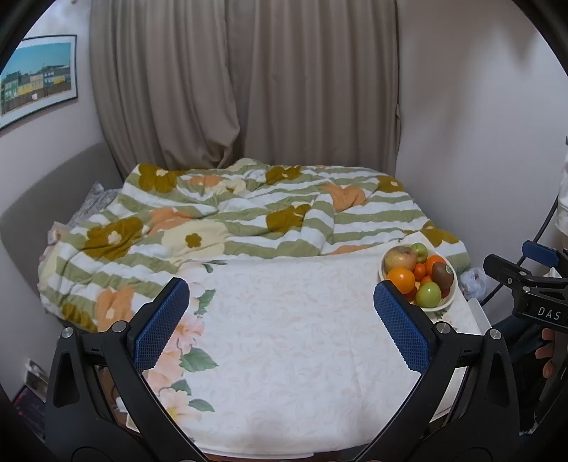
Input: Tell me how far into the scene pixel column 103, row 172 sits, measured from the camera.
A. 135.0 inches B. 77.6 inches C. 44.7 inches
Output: C
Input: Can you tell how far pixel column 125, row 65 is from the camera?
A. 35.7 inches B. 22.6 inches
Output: A
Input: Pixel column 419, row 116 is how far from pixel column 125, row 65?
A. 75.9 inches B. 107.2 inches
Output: A
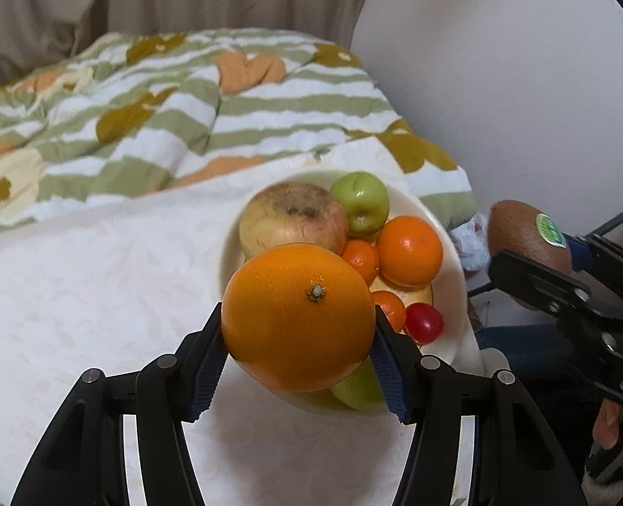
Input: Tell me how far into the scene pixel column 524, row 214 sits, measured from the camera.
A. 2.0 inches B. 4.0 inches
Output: B
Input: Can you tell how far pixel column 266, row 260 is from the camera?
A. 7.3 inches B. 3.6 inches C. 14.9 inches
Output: B
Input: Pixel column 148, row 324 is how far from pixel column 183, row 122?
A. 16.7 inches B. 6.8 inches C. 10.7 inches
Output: A
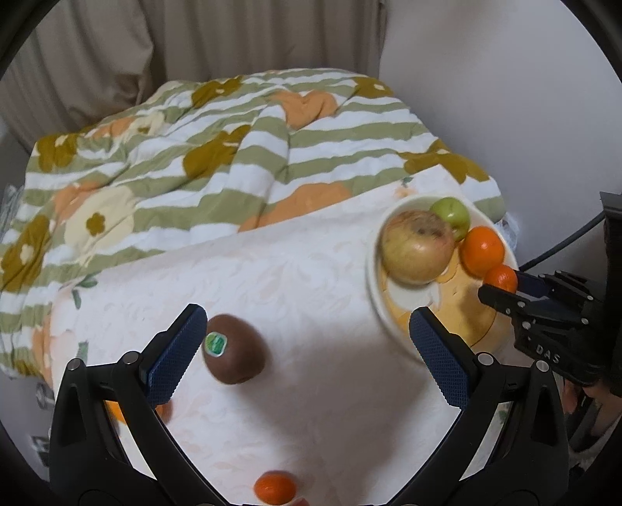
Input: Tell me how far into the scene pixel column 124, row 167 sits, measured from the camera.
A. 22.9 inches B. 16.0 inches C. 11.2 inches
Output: A
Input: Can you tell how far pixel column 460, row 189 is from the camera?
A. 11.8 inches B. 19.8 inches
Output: A
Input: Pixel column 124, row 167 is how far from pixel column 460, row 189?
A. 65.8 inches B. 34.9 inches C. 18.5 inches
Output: B
